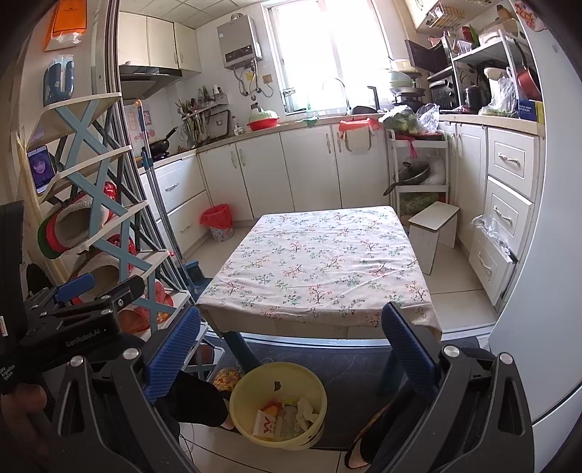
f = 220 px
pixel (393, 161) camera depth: 1.32 metres
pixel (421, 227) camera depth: 0.94 metres
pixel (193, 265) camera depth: 1.10 metres
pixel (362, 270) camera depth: 0.48 metres
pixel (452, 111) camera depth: 0.84 metres
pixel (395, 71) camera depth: 1.16 metres
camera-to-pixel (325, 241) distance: 0.63 metres
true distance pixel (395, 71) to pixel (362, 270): 1.62 metres
